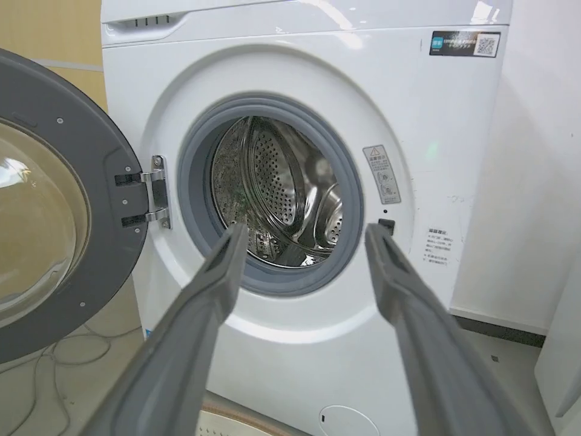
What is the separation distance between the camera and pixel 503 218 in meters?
0.761

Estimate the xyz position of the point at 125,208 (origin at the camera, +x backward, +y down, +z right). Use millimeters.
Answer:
(-515, -17, -282)

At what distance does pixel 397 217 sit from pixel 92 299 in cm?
53.1

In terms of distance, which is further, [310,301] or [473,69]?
[310,301]

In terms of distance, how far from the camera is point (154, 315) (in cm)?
66.7

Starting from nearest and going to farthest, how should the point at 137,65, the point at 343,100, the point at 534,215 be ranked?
1. the point at 343,100
2. the point at 137,65
3. the point at 534,215

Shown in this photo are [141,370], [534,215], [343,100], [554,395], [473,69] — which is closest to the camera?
[141,370]

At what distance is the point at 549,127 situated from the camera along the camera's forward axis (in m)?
0.665

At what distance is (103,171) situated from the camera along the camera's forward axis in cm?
47.9

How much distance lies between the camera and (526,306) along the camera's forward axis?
0.804m

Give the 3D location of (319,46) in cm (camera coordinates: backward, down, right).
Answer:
(-36.2, -21.3, 3.6)

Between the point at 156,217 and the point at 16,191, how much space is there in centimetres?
20.4

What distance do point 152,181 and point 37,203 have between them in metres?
0.171

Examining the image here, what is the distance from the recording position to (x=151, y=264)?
2.021ft

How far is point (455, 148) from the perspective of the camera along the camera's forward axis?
33.0 centimetres

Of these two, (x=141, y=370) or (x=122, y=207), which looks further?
(x=122, y=207)

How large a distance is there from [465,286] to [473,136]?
68.7 centimetres

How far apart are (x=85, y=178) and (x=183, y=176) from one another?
0.146 m

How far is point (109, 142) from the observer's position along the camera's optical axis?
1.556 feet

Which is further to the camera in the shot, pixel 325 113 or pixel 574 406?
pixel 574 406

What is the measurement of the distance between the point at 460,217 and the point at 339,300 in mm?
224

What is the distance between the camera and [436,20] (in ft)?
1.000

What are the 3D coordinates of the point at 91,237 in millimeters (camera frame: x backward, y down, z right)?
(-488, 32, -324)
